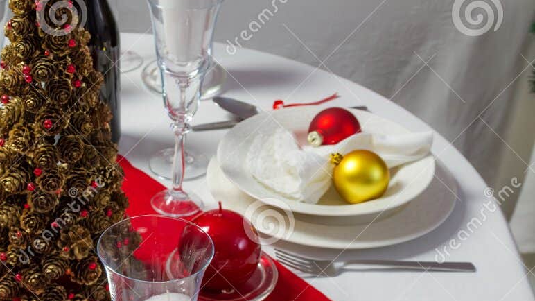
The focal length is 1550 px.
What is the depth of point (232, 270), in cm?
139.9
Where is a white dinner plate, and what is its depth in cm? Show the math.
Pixel: (341, 228)
Opposite edges: (214, 200), (446, 219)
Apparent size = √((446 - 214)² + (219 - 200)²) = 233 px
Real size ≈ 22.6 cm
Depth = focal length · real size / apparent size = 1550 · 22.6 / 233 = 150.3 cm
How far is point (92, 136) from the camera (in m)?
1.326
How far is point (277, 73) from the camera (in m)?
1.789
